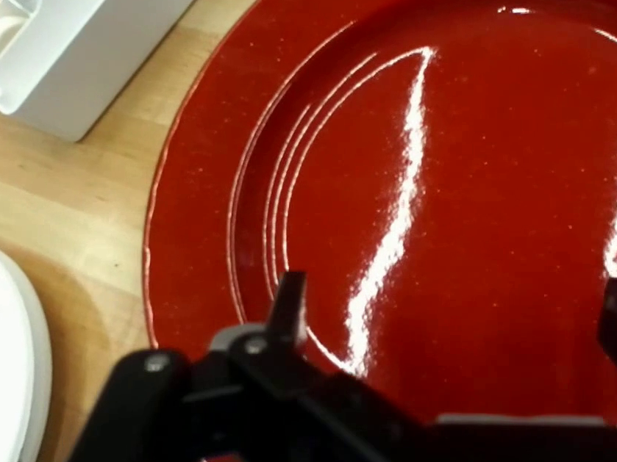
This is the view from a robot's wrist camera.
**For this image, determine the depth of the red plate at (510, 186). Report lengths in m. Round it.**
0.19 meters

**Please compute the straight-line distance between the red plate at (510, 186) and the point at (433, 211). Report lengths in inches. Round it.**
1 inch

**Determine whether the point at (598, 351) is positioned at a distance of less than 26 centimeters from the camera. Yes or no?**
yes

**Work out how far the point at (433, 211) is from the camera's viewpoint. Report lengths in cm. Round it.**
20 centimeters

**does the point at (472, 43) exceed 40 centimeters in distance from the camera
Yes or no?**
no

